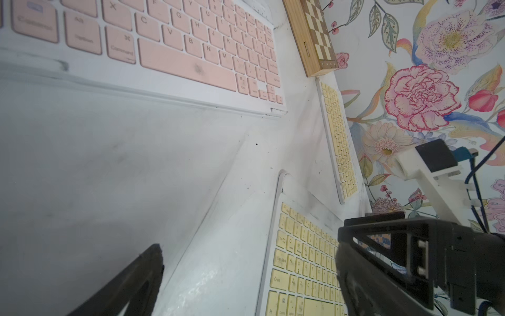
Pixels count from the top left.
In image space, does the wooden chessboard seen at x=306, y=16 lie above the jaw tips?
yes
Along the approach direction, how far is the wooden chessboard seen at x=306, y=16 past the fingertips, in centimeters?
30.8 cm
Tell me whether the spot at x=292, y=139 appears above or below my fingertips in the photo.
above
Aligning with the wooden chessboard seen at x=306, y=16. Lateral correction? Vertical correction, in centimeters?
9.6 cm to the right, 14.8 cm up
